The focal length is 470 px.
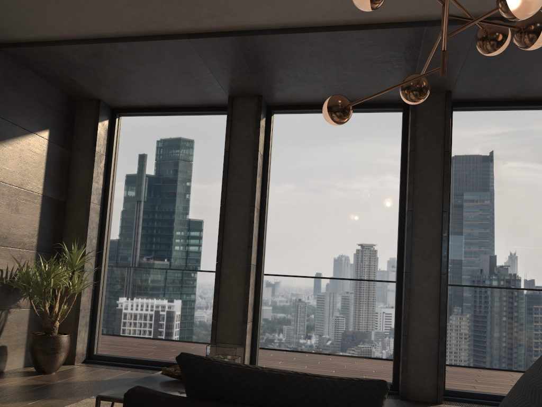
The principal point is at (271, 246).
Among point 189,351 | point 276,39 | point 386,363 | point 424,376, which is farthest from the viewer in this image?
point 189,351

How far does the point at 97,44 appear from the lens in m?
4.12

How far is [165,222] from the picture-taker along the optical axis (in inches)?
212

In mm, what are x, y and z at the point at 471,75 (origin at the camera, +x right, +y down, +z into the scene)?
(1831, -1556, 4260)

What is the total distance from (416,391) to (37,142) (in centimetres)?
455

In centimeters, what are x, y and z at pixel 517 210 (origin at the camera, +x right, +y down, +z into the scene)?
(245, -35, 464)

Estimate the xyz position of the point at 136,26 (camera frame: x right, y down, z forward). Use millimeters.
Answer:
(-1116, -1825, 3888)

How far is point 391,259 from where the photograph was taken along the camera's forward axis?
484 cm

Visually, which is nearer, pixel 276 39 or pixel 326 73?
pixel 276 39

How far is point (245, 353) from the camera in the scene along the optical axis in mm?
4762

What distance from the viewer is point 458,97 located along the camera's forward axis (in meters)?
4.73

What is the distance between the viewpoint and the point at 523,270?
4579 millimetres

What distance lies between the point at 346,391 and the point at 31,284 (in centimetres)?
436

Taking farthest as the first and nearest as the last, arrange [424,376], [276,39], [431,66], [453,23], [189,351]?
[189,351]
[424,376]
[431,66]
[276,39]
[453,23]

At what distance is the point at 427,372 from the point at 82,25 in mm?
4336

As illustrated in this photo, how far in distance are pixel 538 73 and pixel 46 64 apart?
4605 millimetres

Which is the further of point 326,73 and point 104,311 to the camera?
point 104,311

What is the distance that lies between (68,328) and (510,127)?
5.16 metres

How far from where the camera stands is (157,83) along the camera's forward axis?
485 centimetres

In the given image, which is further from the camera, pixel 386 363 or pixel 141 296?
pixel 141 296

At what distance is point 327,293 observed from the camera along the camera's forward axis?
4936 mm

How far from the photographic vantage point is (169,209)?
17.7ft

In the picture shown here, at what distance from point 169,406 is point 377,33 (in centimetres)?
344
